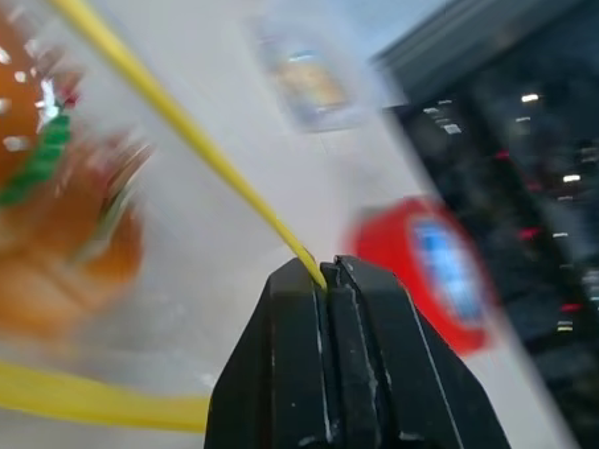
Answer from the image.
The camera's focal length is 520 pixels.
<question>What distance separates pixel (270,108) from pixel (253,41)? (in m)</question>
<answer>0.065 m</answer>
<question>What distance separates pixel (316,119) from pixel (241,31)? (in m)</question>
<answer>0.085 m</answer>
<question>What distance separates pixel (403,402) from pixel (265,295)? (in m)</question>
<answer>0.026 m</answer>
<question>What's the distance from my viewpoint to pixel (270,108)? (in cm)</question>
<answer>35.4 cm</answer>
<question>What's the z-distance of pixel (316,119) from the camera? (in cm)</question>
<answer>39.6 cm</answer>
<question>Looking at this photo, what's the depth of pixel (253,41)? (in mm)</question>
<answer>382 mm</answer>
